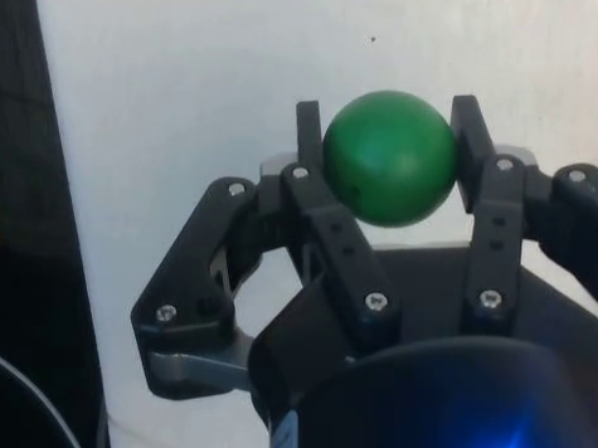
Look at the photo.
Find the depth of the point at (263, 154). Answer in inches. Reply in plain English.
Measured from the camera, the point at (263, 154) is 17.7 inches away.
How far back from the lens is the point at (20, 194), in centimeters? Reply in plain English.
The point at (20, 194) appears at a camera distance of 152.7 centimeters.
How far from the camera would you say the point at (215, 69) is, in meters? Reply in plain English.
The camera sees the point at (215, 69) at a depth of 0.427 meters.
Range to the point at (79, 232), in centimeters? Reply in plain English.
The estimated depth of the point at (79, 232) from the camera is 50.9 centimeters.
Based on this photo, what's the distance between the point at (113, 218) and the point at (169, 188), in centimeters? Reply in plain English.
Taking depth into account, the point at (113, 218) and the point at (169, 188) are 4.8 centimeters apart.
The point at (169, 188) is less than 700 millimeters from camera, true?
Yes
